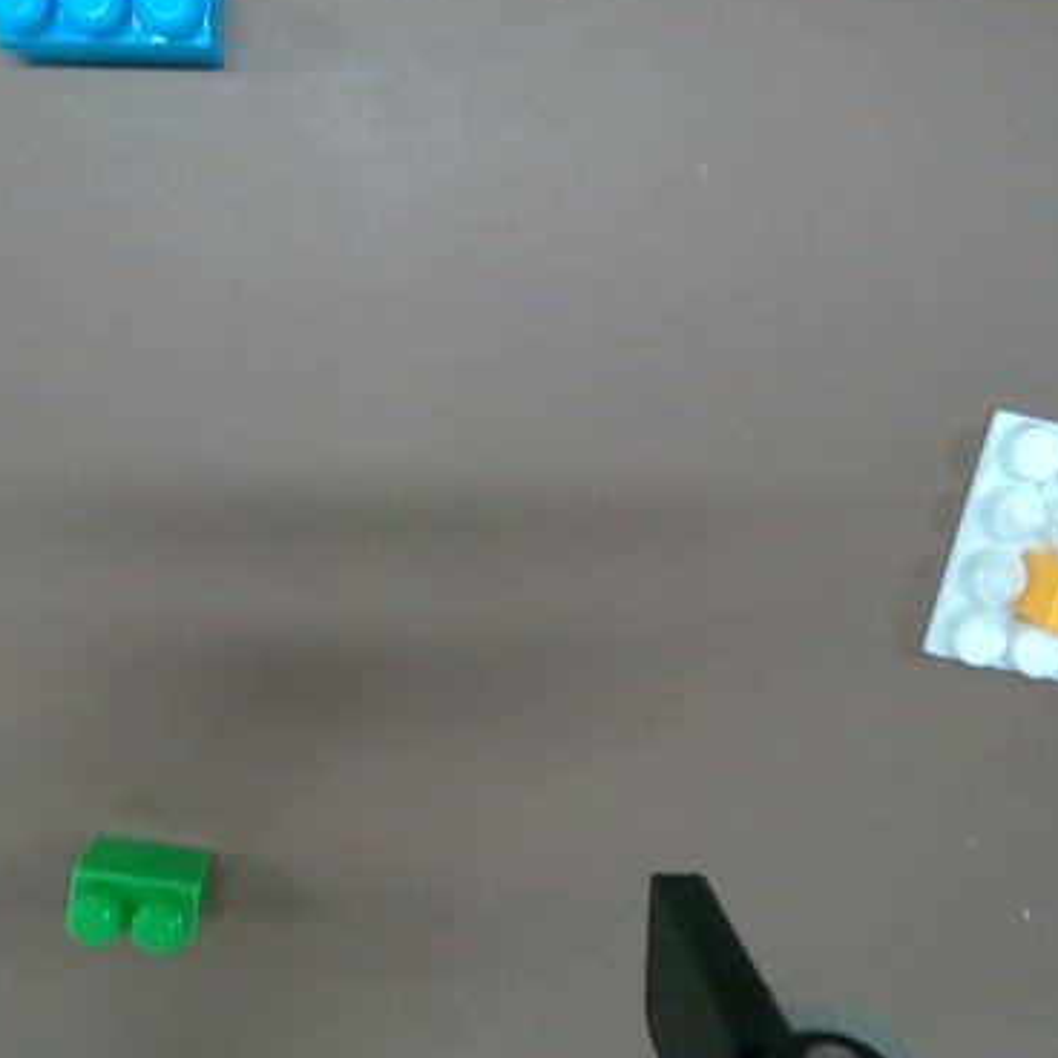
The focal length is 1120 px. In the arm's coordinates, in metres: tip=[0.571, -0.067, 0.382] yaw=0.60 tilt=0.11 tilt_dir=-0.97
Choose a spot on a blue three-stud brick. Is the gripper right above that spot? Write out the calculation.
Blue three-stud brick: at (70, 15)
Spot straight below the gripper: (373, 445)
Error right in the image: about -0.121 m
Error up in the image: about 0.193 m
Image right, in the arm's axes = (cos(yaw), sin(yaw)) = (cos(0.60), sin(0.60)) = (0.825, 0.565)
Image up, in the arm's axes = (-sin(yaw), cos(yaw)) = (-0.565, 0.825)
Move = error right * image right + error up * image up = -0.121 * (0.825, 0.565) + 0.193 * (-0.565, 0.825) = (-0.209, 0.091) m
Target = tip + move = (0.571, -0.067) + (-0.209, 0.091) = (0.362, 0.024) m
Distance to move = sqrt((-0.209)^2 + 0.091^2) = 0.228 m
Lined up (within 0.02 m)? 0.228 >= 0.02, so no
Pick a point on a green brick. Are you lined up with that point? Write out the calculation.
Green brick: at (133, 886)
Spot straight below the gripper: (373, 445)
Error right in the image: about -0.121 m
Error up in the image: about -0.208 m
Image right, in the arm's axes = (cos(yaw), sin(yaw)) = (cos(0.60), sin(0.60)) = (0.825, 0.565)
Image up, in the arm's axes = (-sin(yaw), cos(yaw)) = (-0.565, 0.825)
Move = error right * image right + error up * image up = -0.121 * (0.825, 0.565) + (-0.208) * (-0.565, 0.825) = (0.018, -0.240) m
Target = tip + move = (0.571, -0.067) + (0.018, -0.240) = (0.589, -0.307) m
Distance to move = sqrt(0.018^2 + (-0.240)^2) = 0.241 m
Lined up (within 0.02 m)? 0.241 >= 0.02, so no
